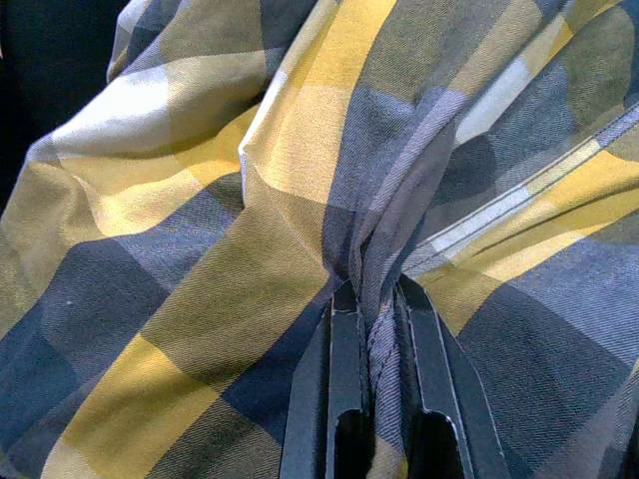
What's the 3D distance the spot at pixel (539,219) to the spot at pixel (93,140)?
12.5 centimeters
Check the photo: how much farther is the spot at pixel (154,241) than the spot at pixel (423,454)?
3.8 centimeters
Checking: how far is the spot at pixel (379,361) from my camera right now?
8.2 centimeters
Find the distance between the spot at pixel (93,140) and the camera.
11.6 centimeters
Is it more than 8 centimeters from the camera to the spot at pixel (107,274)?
yes
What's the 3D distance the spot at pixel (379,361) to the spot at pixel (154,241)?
6.6 centimeters
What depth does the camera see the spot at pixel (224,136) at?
12.1 centimeters
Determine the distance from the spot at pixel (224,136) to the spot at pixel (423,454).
9.6 centimeters
